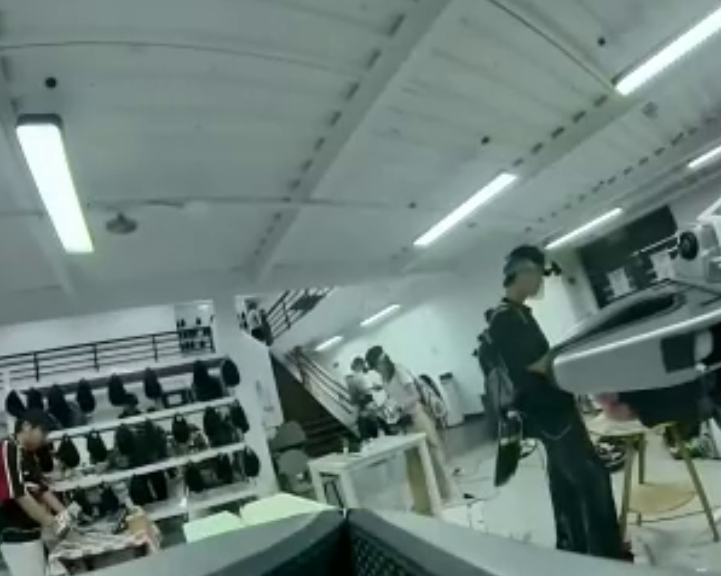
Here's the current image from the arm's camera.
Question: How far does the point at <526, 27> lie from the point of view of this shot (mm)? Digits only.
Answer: 1921

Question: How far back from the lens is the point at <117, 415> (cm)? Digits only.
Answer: 251.6

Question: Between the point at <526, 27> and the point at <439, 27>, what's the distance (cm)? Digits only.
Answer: 73.8

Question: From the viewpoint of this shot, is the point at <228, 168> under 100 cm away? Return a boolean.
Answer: false

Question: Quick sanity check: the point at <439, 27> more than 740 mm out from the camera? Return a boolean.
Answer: true

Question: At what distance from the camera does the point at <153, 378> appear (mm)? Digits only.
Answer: 2710

